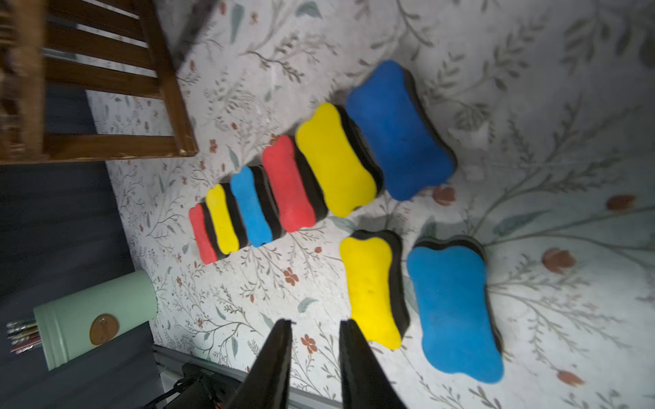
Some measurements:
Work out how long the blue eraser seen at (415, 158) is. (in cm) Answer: ~6.6cm
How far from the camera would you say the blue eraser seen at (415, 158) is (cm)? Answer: ~12.4cm
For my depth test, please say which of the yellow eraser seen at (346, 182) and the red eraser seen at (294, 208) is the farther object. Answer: the red eraser
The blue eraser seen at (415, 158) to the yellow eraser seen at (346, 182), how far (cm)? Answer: ~4.5cm
